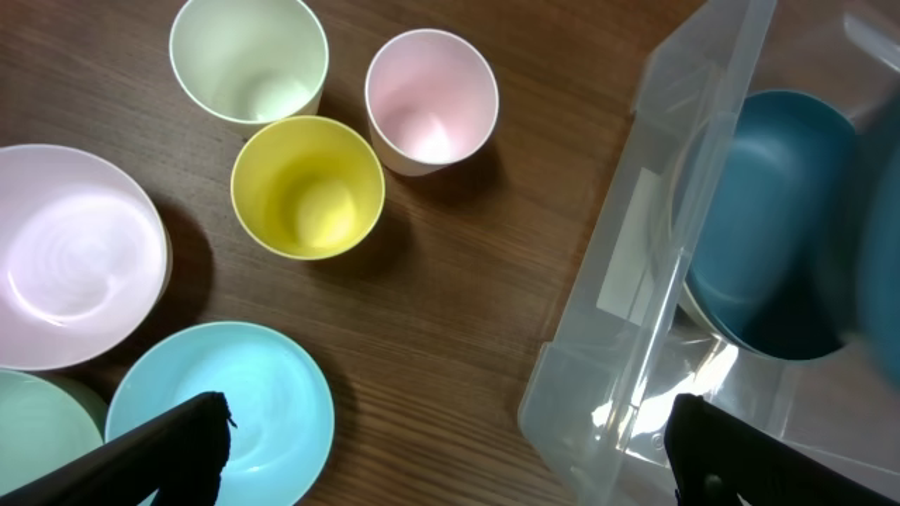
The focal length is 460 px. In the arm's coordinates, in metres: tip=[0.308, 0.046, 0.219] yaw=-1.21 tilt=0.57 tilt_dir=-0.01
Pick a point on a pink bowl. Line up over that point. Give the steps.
Pink bowl: pixel (82, 232)
Where the gripper would land: (375, 323)
Offset right in the image ≈ -0.183 m
Offset up in the image ≈ 0.058 m
Image right, in the arm's axes = (cos(yaw), sin(yaw)) = (cos(-1.21), sin(-1.21)) = (0.353, -0.936)
Image up, in the arm's axes = (-sin(yaw), cos(yaw)) = (0.936, 0.353)
Move = offset right × image right + offset up × image up = -0.183 × (0.353, -0.936) + 0.058 × (0.936, 0.353) = (-0.010, 0.192) m
Target = tip + move = (0.308, 0.046) + (-0.010, 0.192) = (0.298, 0.238) m
Distance to move = √((-0.010)² + 0.192²) = 0.192 m
Lined up already (within 0.02 m)? 0.192 ≥ 0.02, so no
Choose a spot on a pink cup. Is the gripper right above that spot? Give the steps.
Pink cup: pixel (432, 97)
Where the gripper would land: (375, 323)
Offset right in the image ≈ 0.035 m
Offset up in the image ≈ 0.159 m
Image right, in the arm's axes = (cos(yaw), sin(yaw)) = (cos(-1.21), sin(-1.21)) = (0.353, -0.936)
Image up, in the arm's axes = (-sin(yaw), cos(yaw)) = (0.936, 0.353)
Move = offset right × image right + offset up × image up = 0.035 × (0.353, -0.936) + 0.159 × (0.936, 0.353) = (0.161, 0.023) m
Target = tip + move = (0.308, 0.046) + (0.161, 0.023) = (0.469, 0.069) m
Distance to move = √(0.161² + 0.023²) = 0.163 m
Lined up (within 0.02 m)? 0.163 ≥ 0.02, so no
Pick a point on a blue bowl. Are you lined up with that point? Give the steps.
Blue bowl: pixel (232, 357)
Where the gripper would land: (375, 323)
Offset right in the image ≈ -0.093 m
Offset up in the image ≈ -0.020 m
Image right, in the arm's axes = (cos(yaw), sin(yaw)) = (cos(-1.21), sin(-1.21)) = (0.353, -0.936)
Image up, in the arm's axes = (-sin(yaw), cos(yaw)) = (0.936, 0.353)
Move = offset right × image right + offset up × image up = -0.093 × (0.353, -0.936) + (-0.020) × (0.936, 0.353) = (-0.052, 0.080) m
Target = tip + move = (0.308, 0.046) + (-0.052, 0.080) = (0.256, 0.126) m
Distance to move = √((-0.052)² + 0.080²) = 0.095 m
Lined up (within 0.02 m)? 0.095 ≥ 0.02, so no
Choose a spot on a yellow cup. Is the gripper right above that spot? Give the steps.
Yellow cup: pixel (307, 177)
Where the gripper would land: (375, 323)
Offset right in the image ≈ -0.049 m
Offset up in the image ≈ 0.100 m
Image right, in the arm's axes = (cos(yaw), sin(yaw)) = (cos(-1.21), sin(-1.21)) = (0.353, -0.936)
Image up, in the arm's axes = (-sin(yaw), cos(yaw)) = (0.936, 0.353)
Move = offset right × image right + offset up × image up = -0.049 × (0.353, -0.936) + 0.100 × (0.936, 0.353) = (0.076, 0.081) m
Target = tip + move = (0.308, 0.046) + (0.076, 0.081) = (0.384, 0.127) m
Distance to move = √(0.076² + 0.081²) = 0.111 m
Lined up (within 0.02 m)? 0.111 ≥ 0.02, so no
